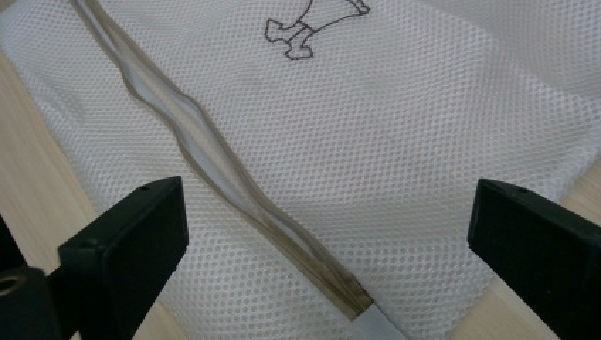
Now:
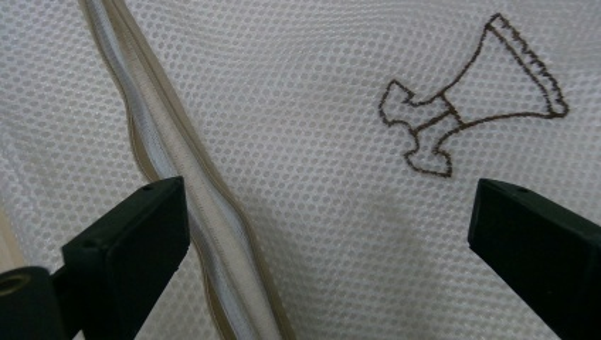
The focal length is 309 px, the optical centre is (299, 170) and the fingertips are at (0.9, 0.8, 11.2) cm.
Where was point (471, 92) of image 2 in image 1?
[314, 15]
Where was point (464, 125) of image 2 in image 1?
[314, 31]
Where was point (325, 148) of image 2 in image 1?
[238, 62]
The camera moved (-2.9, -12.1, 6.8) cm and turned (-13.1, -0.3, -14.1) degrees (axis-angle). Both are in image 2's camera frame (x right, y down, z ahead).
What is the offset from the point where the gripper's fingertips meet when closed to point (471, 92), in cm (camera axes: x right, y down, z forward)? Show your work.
In image 1: (314, 15)
Lens distortion: small
Corrected for the turn = (314, 15) rotated by (13.1, 0.3, 14.1) degrees = (371, -76)
Disparity in y = -76 - 92 = -168 px
Pixels from centre = -76 - 170 = -246 px
Depth = (focal length * move down - pixels from centre * move ahead) / disparity = (309 * (-12.1) - (-246) * 6.8) / (-168) = (-3738.9 - (-1672.8)) / (-168) = -2066.1 / (-168) = 12.3 cm
Right of the camera = (x - centre x) * depth / focal length = (471 - 299) * 12.3 / 309 = 6.8 cm
Down from the camera = (y - centre y) * depth / focal length = (92 - 170) * 12.3 / 309 = -3.1 cm
From the fingertips = (right, down, depth) - fingertips = (6.8, -3.1, 12.3) - (0.9, 0.8, 11.2) = (5.9, -3.9, 1.1) cm
Between the fingers? no
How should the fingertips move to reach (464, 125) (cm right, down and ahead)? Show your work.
In image 1: (314, 31)
Lens distortion: small
Corrected for the turn = (314, 31) rotated by (13.1, 0.3, 14.1) degrees = (366, -55)
Disparity in y = -55 - 125 = -180 px
Pixels from centre = -55 - 170 = -225 px
Depth = (focal length * move down - pixels from centre * move ahead) / disparity = (309 * (-12.1) - (-225) * 6.8) / (-180) = (-3738.9 - (-1530)) / (-180) = -2208.9 / (-180) = 12.3 cm
Right of the camera = (x - centre x) * depth / focal length = (464 - 299) * 12.3 / 309 = 6.6 cm
Down from the camera = (y - centre y) * depth / focal length = (125 - 170) * 12.3 / 309 = -1.8 cm
From the fingertips = (right, down, depth) - fingertips = (6.6, -1.8, 12.3) - (0.9, 0.8, 11.2) = (5.7, -2.6, 1.1) cm
Between the fingers? no
